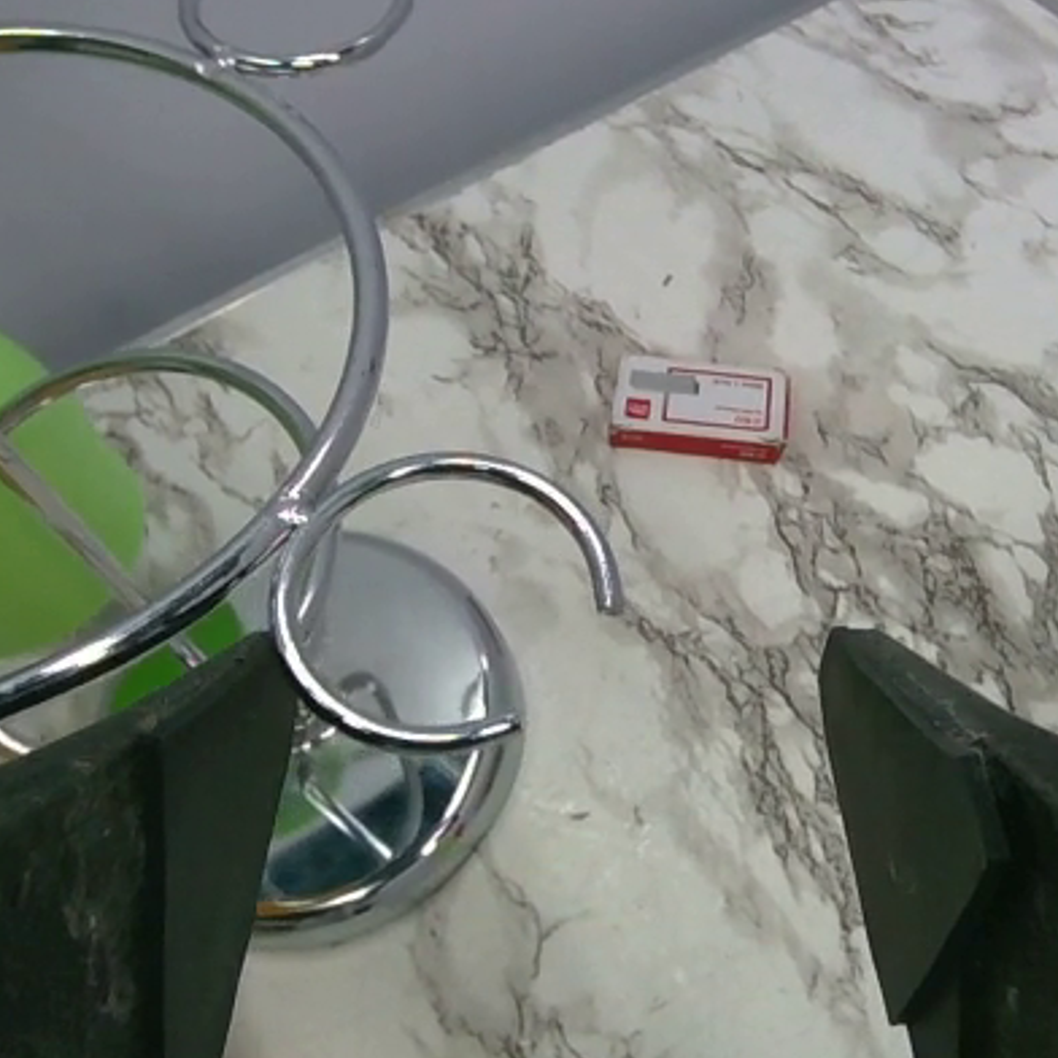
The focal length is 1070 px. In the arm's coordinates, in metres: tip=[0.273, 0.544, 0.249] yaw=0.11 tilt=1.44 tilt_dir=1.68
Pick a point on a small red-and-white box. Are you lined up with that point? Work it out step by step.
Small red-and-white box: at (724, 411)
Spot straight below the gripper: (578, 946)
Offset right in the picture ≈ 0.059 m
Offset up in the picture ≈ 0.198 m
Picture right, in the arm's axes = (cos(yaw), sin(yaw)) = (cos(0.11), sin(0.11)) = (0.994, 0.110)
Picture up, in the arm's axes = (-sin(yaw), cos(yaw)) = (-0.110, 0.994)
Move = offset right × picture right + offset up × picture up = 0.059 × (0.994, 0.110) + 0.198 × (-0.110, 0.994) = (0.037, 0.203) m
New position = tip + move = (0.273, 0.544) + (0.037, 0.203) = (0.310, 0.747) m
Distance to move = √(0.037² + 0.203²) = 0.206 m
Lined up (within 0.02 m)? 0.206 ≥ 0.02, so no
